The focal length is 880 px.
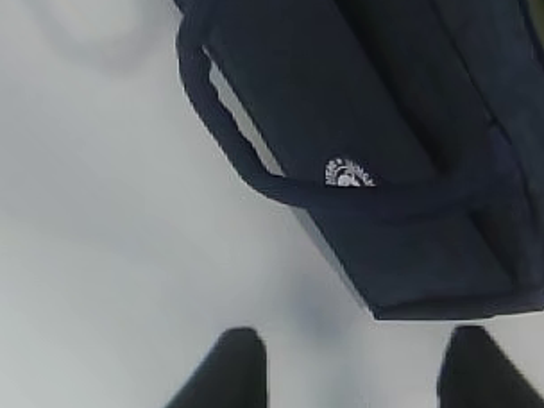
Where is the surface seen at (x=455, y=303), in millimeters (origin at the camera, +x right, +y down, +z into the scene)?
(78, 42, 373)

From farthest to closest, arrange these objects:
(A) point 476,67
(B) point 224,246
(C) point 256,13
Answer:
(B) point 224,246, (C) point 256,13, (A) point 476,67

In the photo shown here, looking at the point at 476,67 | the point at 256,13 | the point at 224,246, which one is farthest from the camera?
the point at 224,246

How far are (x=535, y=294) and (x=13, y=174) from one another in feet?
0.81

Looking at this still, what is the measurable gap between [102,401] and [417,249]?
0.17 metres

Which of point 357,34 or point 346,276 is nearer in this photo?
point 357,34

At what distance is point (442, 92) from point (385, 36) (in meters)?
0.03

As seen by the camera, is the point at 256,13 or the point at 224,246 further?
the point at 224,246

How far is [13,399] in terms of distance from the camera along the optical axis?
0.42m

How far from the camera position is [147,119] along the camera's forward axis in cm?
44.2

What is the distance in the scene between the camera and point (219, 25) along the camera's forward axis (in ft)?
1.22

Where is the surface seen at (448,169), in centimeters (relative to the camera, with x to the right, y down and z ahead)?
(6.1, -1.2, 30.2)

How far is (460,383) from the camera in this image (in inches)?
4.02

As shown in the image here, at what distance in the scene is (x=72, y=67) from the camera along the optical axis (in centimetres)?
43.6

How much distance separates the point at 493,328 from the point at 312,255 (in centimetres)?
11.0

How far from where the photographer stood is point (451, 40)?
282 millimetres

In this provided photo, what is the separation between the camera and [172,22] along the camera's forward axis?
0.45m

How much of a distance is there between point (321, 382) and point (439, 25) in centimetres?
22.7

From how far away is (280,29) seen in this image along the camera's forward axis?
35.1 centimetres

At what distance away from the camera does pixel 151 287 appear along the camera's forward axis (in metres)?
0.44

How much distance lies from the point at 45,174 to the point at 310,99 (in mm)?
142

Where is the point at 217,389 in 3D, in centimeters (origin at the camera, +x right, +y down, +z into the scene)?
(-0.6, 2.1, 10.0)

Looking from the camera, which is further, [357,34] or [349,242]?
[349,242]
